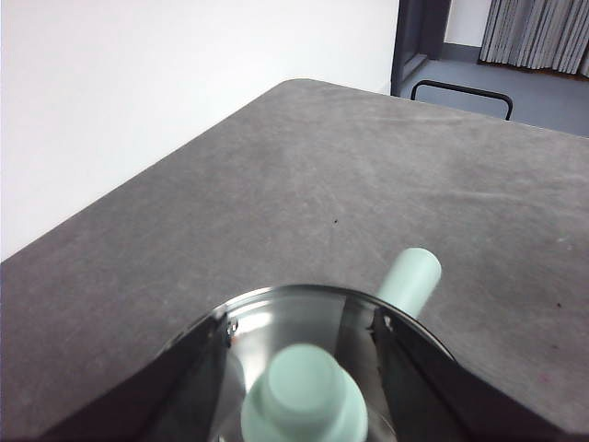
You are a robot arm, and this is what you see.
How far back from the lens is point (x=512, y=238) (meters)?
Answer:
0.479 m
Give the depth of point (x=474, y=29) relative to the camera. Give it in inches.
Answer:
115.0 in
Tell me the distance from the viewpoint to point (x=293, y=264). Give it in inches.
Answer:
17.7 in
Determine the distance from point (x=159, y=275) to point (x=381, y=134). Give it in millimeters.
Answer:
404 mm
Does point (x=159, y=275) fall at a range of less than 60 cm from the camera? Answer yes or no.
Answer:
yes
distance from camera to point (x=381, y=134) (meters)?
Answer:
0.663 m
